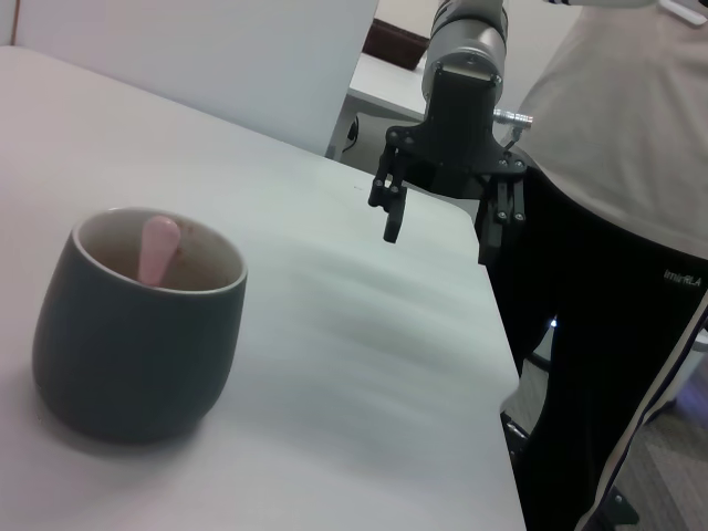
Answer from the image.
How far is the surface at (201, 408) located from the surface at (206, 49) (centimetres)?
Close to 58.1cm.

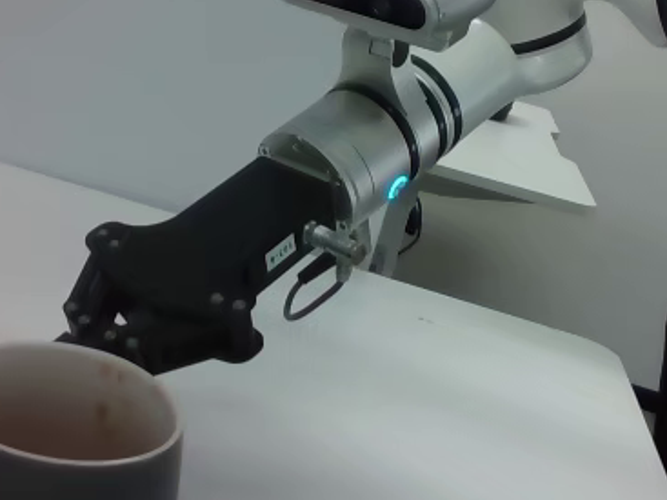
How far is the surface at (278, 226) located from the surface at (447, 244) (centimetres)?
Close to 209.6cm.

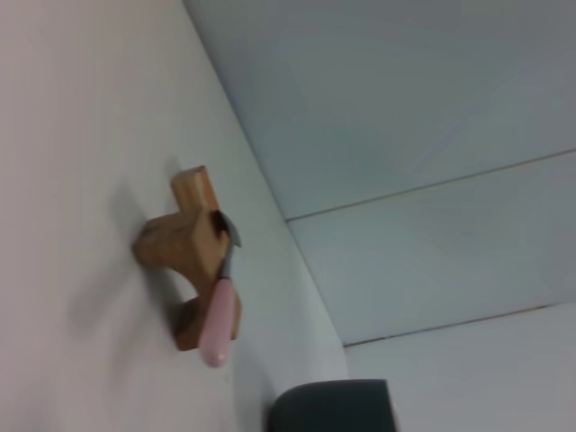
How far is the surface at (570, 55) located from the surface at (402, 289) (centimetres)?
Close to 42.1cm.

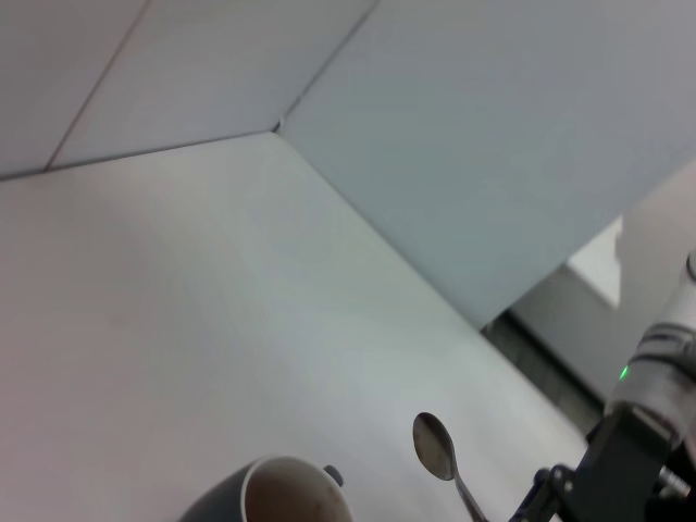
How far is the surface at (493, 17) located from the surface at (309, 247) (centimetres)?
Close to 33.8cm.

